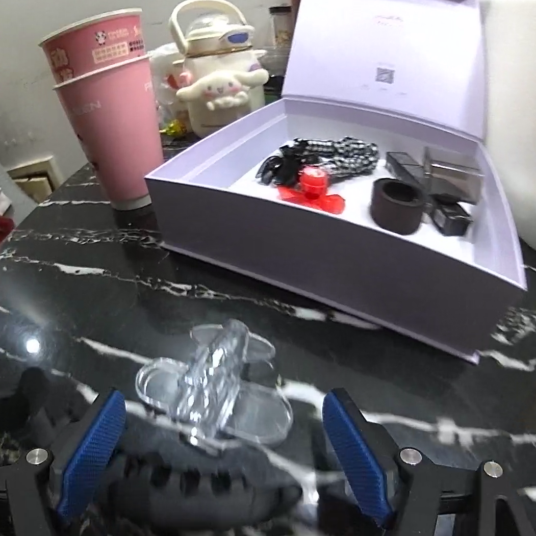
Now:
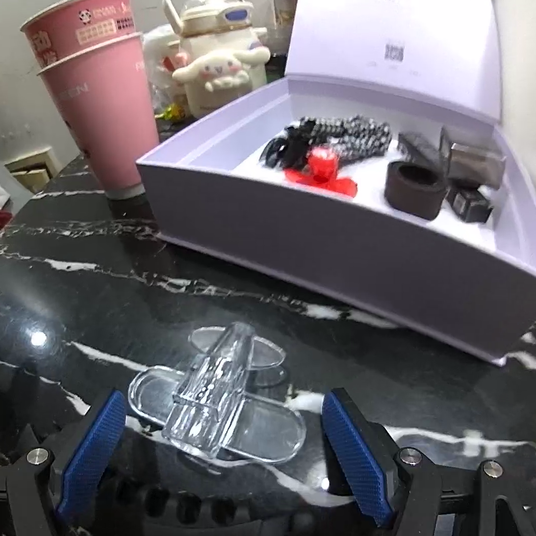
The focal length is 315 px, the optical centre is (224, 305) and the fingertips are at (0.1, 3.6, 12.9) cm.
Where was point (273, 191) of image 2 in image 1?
[267, 206]
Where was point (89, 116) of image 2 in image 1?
[100, 131]
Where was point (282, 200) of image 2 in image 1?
[276, 215]
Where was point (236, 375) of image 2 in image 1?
[232, 366]
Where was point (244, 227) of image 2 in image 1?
[240, 238]
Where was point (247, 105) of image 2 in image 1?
[246, 125]
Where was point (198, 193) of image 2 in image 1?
[201, 207]
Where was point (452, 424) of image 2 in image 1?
[427, 413]
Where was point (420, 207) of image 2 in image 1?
[402, 221]
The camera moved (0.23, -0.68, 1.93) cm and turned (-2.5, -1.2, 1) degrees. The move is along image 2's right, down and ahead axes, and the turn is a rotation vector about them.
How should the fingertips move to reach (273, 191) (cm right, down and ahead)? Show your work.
In image 1: (267, 206)
Lens distortion: small
Without the rotation = (267, 206) rotated by (2.5, 1.2, -1) degrees = (273, 190)
Shift in y = 190 - 191 = -1 px, too small to triangulate
Depth ≈ 12.8 cm
Right of the camera ≈ 2.1 cm
Down from the camera ≈ -4.9 cm
Offset = (right, down, depth) - fingertips = (2.1, -4.9, 12.8) - (0.1, 3.6, 12.9) = (2.0, -8.5, -0.1) cm
Between the fingers? no
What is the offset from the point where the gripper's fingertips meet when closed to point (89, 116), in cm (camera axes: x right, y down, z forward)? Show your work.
In image 1: (100, 131)
Lens distortion: too large to triangulate
Depth ≈ 18.2 cm
Right of the camera ≈ -9.7 cm
Down from the camera ≈ -13.7 cm
Offset = (right, down, depth) - fingertips = (-9.7, -13.7, 18.2) - (0.1, 3.6, 12.9) = (-9.8, -17.3, 5.3) cm
Between the fingers? no
